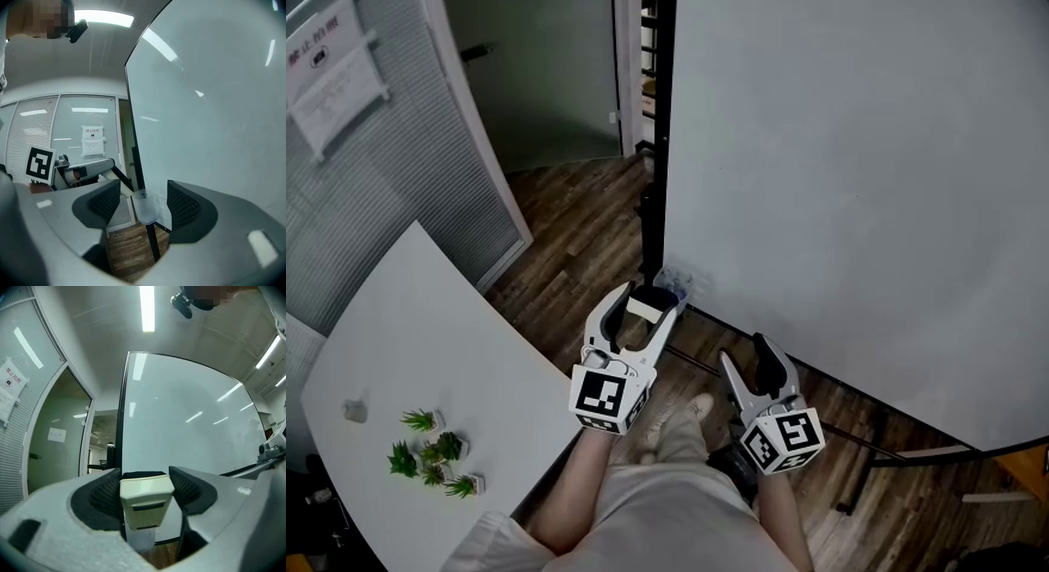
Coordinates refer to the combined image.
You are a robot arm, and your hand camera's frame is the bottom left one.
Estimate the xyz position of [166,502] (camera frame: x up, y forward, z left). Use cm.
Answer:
(-6.9, 6.3, -2.2)

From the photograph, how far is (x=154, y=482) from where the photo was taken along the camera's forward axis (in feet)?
0.226

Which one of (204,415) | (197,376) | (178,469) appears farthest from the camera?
(197,376)

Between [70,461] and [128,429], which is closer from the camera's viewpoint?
[128,429]

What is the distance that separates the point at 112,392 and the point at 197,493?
2.076 m

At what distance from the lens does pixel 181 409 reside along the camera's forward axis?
28.9cm

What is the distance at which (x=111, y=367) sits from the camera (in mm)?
1496

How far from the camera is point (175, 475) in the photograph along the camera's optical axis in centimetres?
7.7

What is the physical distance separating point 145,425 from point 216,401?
38.1 cm

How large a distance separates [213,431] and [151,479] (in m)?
0.336

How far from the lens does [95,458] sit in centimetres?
301.6

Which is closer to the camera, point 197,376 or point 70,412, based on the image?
point 197,376

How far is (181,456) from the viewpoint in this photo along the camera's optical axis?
0.233 m

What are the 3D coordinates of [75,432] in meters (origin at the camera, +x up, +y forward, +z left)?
(-0.054, 1.202, 1.136)

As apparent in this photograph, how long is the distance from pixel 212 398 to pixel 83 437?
175.5 cm

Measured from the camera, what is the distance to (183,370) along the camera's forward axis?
1.259 ft

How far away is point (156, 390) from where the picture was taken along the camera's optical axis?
30.9 centimetres

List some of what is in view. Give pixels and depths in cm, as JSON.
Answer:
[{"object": "whiteboard", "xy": [185, 420], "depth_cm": 27.6}, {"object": "eraser", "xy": [147, 502], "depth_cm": 6.0}]
